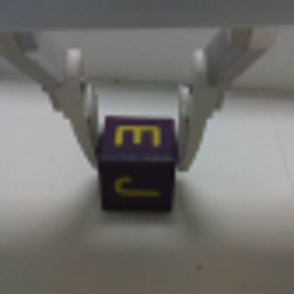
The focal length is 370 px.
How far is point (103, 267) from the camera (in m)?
0.161
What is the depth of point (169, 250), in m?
0.168
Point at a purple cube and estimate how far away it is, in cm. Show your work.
Position in the image: (138, 155)
Edges: (136, 120), (136, 208)
Span in pixels = 208 - 120 = 88 px
Actual span ~ 4.2 cm
Distance from the camera = focal length * actual span / span in pixels = 370 * 4.2 / 88 = 17.7 cm
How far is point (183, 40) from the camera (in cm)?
25.1
